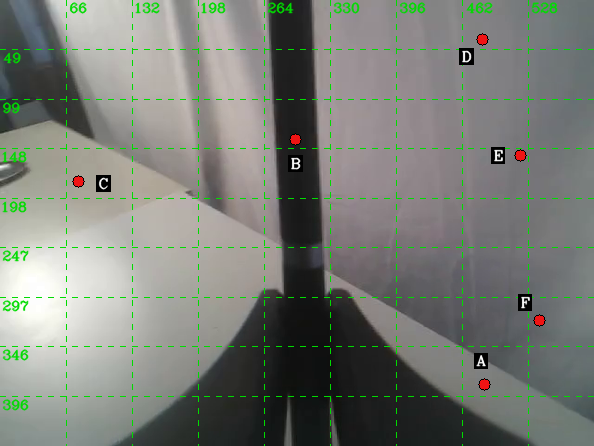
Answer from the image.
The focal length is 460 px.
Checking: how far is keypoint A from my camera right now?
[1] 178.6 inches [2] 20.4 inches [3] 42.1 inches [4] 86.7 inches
2

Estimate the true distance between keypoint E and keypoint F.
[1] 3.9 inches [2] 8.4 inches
2

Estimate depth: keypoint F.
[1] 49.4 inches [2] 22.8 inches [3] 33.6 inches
2

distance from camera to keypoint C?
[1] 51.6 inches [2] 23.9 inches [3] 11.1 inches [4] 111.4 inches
1

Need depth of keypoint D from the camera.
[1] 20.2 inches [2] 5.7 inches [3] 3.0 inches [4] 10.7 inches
1

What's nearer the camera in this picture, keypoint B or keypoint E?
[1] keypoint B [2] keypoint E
1

